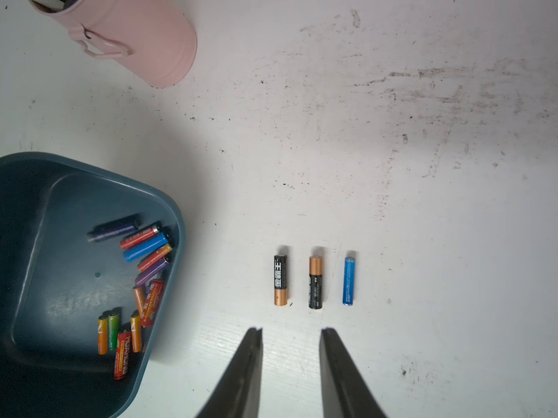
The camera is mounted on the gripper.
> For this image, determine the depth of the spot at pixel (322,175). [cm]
24.9 cm
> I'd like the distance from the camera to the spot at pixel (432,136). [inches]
8.8 in
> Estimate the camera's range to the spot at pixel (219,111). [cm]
28.2 cm
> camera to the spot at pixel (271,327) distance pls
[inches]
10.2 in
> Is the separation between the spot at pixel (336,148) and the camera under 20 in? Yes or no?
yes
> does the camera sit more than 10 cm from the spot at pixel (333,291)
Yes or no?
yes
